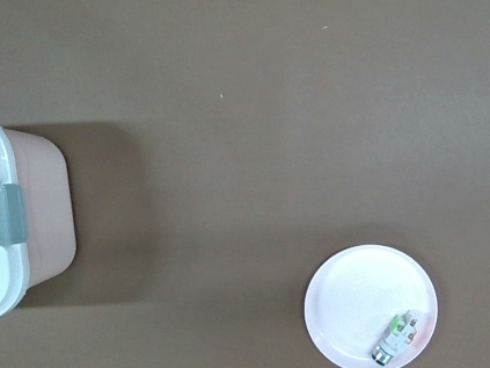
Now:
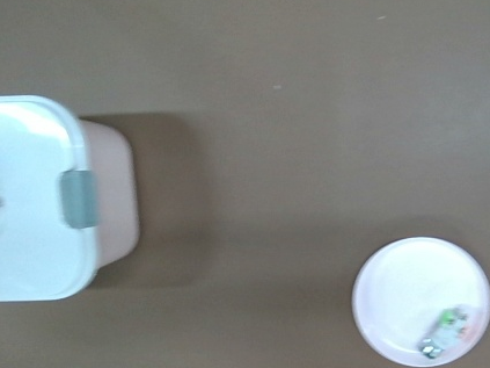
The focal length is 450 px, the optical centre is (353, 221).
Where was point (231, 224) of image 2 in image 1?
[175, 236]
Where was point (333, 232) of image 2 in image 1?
[281, 242]
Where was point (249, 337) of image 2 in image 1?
[197, 352]
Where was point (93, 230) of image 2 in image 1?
[22, 246]
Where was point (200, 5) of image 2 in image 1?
[139, 11]
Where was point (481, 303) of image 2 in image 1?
[429, 308]
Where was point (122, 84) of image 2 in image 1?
[55, 92]
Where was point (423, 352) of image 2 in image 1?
[374, 359]
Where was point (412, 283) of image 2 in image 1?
[362, 291]
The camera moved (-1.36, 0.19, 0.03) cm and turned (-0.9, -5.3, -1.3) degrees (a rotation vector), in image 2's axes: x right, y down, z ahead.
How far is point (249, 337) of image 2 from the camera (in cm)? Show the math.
In image 1: (197, 352)
Lens distortion: small
Corrected for the turn = (197, 352) rotated by (0.9, 5.3, 1.3) degrees = (240, 338)
Shift in x = 240 - 249 = -9 px, too small to triangulate
Depth: about 66.9 cm
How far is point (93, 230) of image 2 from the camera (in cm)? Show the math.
In image 1: (22, 246)
Lens distortion: too large to triangulate
Depth: about 51.4 cm
